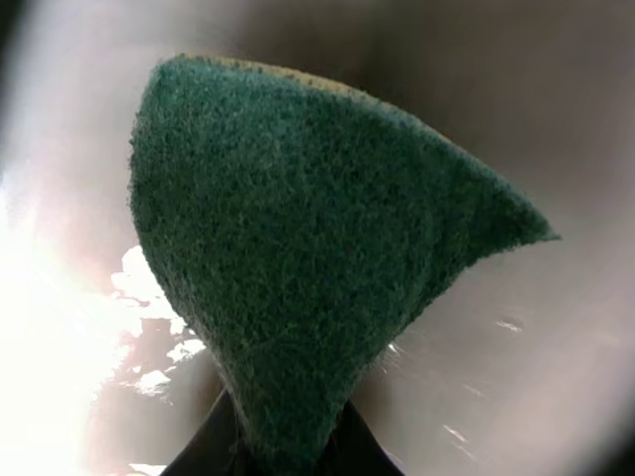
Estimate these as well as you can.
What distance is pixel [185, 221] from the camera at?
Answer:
I'd say 6.4 centimeters.
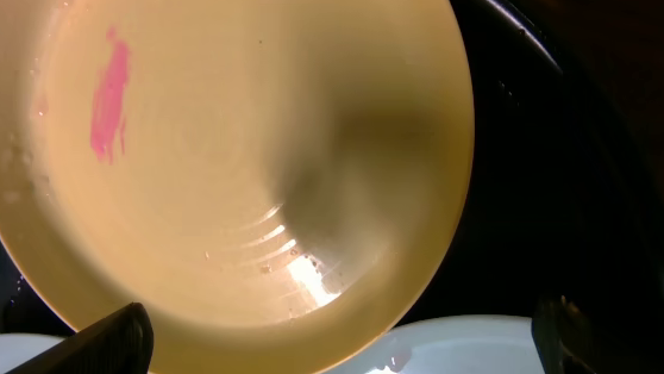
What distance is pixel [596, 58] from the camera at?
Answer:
I'd say 13.6 centimeters.
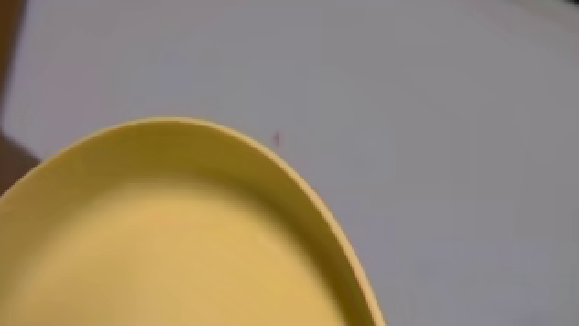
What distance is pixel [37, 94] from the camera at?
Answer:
I'd say 70.9 centimeters.
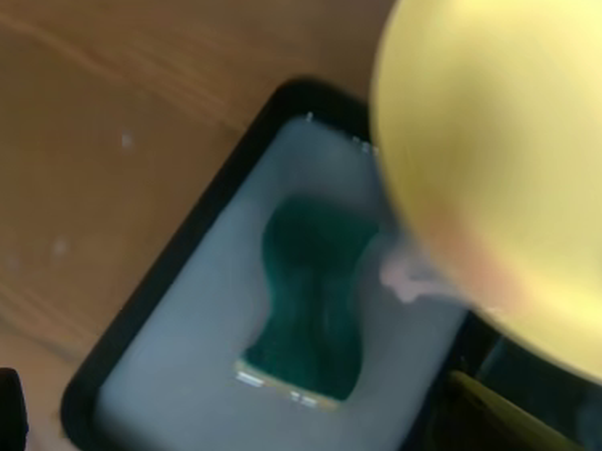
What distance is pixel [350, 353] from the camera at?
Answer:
I'd say 30.7 centimeters.
